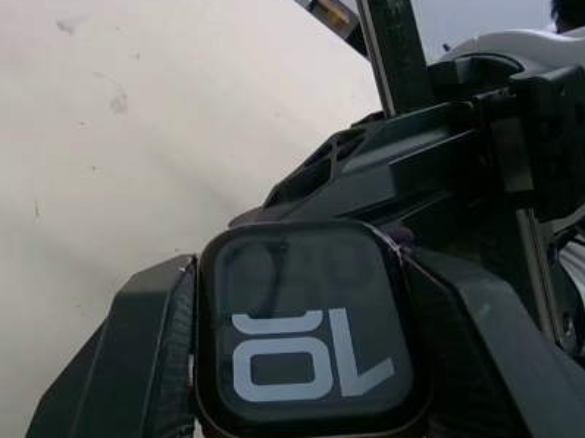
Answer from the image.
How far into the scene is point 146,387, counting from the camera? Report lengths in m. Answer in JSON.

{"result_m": 0.063}

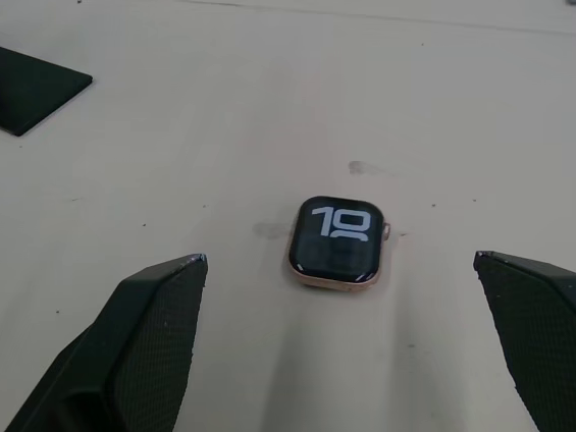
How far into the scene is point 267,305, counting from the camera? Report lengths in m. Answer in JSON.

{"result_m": 0.141}

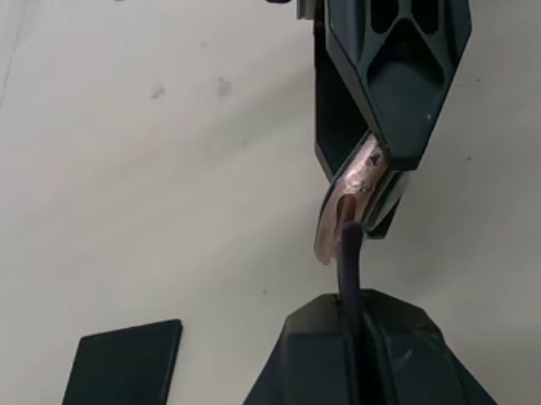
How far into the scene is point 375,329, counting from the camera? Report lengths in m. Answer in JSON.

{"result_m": 0.076}

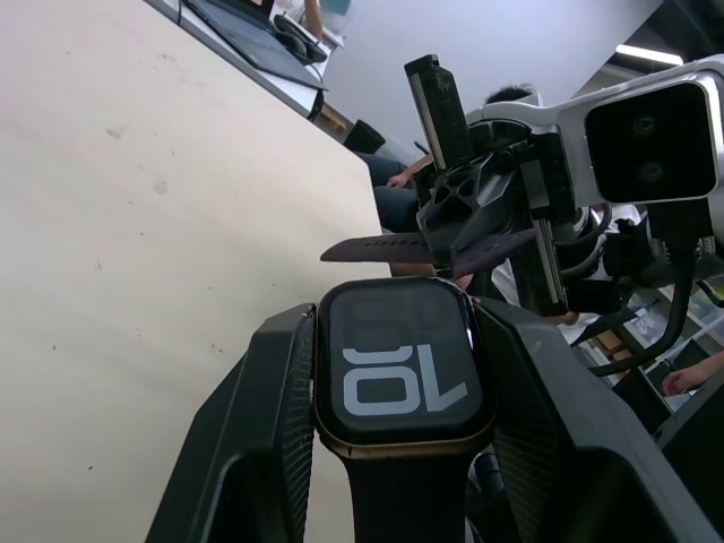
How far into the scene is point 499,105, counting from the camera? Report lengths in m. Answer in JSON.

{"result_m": 0.197}

